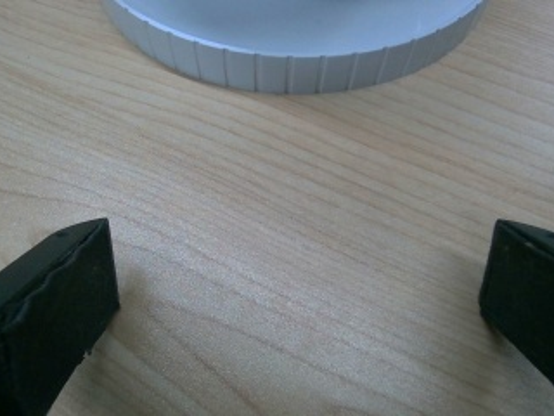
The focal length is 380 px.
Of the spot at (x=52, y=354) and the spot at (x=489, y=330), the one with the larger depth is the spot at (x=489, y=330).
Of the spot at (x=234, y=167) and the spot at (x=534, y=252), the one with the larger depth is the spot at (x=234, y=167).
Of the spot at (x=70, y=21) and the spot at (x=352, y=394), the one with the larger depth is the spot at (x=70, y=21).
